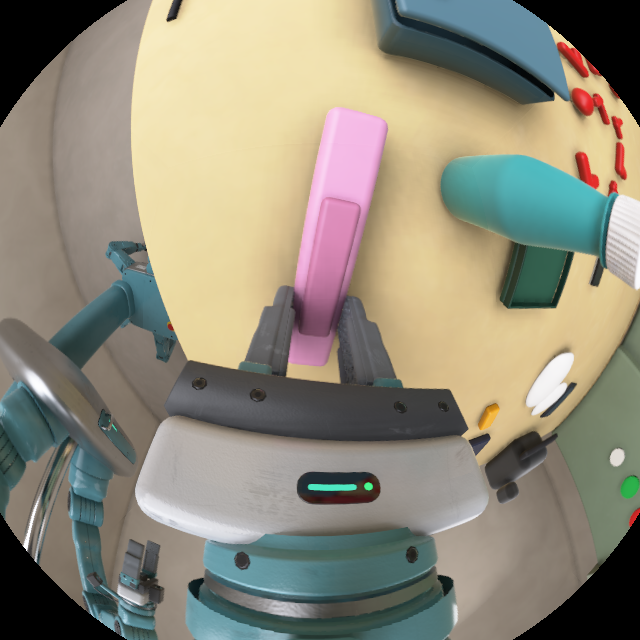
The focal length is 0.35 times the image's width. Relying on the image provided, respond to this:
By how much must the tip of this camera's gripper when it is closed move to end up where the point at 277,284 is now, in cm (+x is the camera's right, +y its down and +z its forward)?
(-3.1, -2.0, 1.9)

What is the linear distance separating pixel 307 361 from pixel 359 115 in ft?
0.548

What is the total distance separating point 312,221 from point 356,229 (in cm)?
2.5

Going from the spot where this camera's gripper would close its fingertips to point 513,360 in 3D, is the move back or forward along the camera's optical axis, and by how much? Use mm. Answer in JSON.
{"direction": "forward", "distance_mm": 78}

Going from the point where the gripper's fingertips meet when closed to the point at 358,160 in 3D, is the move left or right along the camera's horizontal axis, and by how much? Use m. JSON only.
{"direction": "right", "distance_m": 0.022}

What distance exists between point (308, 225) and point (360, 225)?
0.095 ft

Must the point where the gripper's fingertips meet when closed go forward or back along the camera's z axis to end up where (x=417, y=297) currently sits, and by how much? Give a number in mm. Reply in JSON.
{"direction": "forward", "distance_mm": 26}

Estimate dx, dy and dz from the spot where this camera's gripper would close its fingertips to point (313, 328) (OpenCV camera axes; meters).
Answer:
(-0.002, 0.013, -0.006)

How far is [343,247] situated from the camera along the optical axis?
0.119m

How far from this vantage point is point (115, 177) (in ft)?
2.017

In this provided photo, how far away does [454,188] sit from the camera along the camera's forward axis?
0.358 feet

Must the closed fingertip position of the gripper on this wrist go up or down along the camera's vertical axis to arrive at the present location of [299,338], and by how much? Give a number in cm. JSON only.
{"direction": "down", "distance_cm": 2.1}

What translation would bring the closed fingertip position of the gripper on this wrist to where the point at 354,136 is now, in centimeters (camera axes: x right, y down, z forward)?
(2.0, -8.7, -6.5)

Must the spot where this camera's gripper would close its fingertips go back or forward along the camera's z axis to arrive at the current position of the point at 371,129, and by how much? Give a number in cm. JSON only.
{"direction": "back", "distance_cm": 6.7}

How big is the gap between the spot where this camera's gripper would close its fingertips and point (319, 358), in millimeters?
40

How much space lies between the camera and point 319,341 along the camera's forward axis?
160 millimetres

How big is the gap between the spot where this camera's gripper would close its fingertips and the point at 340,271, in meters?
0.036

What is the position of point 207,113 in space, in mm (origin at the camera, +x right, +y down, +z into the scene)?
(-79, -144, 96)

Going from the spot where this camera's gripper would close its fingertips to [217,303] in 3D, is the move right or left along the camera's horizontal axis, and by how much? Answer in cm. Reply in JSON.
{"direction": "left", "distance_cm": 8.7}

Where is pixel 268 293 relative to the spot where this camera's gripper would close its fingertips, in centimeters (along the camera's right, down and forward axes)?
(-3.9, -1.4, 2.3)
